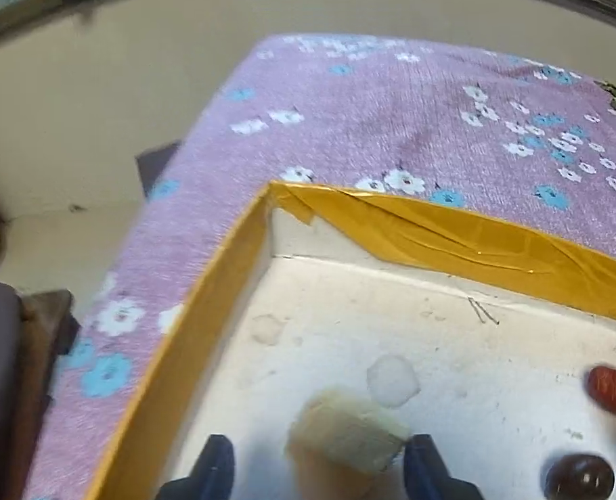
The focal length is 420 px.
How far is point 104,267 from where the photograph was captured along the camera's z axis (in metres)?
1.314

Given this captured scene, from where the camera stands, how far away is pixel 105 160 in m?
1.377

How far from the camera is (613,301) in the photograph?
16.4cm

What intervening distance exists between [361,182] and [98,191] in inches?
58.91

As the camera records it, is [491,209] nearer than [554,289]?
No

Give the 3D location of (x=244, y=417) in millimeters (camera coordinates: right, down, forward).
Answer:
(-24, 62, 145)

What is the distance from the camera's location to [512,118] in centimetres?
34.4

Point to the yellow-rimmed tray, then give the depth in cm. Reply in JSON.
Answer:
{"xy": [492, 249], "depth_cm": 17.4}

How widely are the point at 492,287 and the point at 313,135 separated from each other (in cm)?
17.7

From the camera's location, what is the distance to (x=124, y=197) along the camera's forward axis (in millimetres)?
1505

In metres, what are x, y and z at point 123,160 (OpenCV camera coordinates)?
(-0.655, -0.349, 1.380)

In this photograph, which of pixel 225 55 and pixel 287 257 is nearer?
pixel 287 257

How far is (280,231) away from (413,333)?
0.077 meters

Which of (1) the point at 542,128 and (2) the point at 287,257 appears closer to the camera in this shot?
(2) the point at 287,257

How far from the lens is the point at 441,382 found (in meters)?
0.155

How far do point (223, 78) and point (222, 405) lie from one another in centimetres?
119.7

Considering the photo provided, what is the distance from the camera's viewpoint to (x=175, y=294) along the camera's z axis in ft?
0.632

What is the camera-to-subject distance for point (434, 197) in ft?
0.822
